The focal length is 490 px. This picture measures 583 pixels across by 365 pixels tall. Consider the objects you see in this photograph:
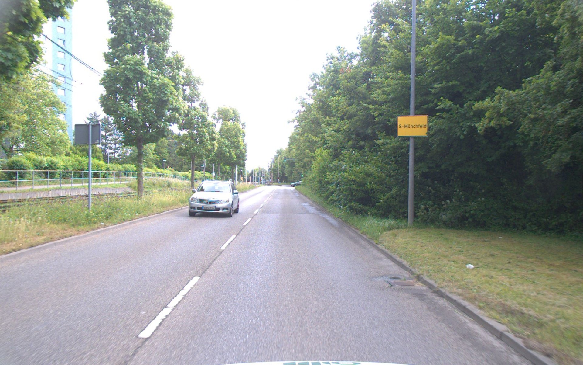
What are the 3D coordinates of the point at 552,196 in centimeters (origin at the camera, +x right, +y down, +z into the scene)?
(735, 45, 1408)

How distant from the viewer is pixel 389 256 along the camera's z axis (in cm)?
1015

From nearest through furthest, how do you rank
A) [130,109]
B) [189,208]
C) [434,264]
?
[434,264] → [130,109] → [189,208]

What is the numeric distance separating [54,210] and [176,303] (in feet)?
28.9

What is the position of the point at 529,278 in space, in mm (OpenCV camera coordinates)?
(3298, 1334, 6942)

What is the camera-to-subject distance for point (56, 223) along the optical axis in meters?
12.5

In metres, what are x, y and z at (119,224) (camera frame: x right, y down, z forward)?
(-5.35, 1.31, 14.84)

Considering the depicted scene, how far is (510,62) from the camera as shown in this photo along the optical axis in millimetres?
13672

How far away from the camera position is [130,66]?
67.1ft

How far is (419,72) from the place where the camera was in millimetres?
16131

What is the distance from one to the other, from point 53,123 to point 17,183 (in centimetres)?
4449

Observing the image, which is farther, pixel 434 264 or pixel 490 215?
pixel 490 215

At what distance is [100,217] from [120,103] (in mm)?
7109

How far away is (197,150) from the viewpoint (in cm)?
3405

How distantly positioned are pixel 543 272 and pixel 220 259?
560cm

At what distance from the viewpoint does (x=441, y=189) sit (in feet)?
51.7

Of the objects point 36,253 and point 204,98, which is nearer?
point 36,253

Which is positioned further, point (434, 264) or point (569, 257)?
point (569, 257)

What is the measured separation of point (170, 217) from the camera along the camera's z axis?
19013 millimetres

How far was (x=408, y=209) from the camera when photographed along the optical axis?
15891 millimetres

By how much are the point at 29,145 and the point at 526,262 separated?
78037 mm

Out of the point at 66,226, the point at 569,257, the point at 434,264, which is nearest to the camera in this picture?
the point at 434,264

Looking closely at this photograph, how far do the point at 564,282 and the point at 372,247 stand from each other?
5.28m
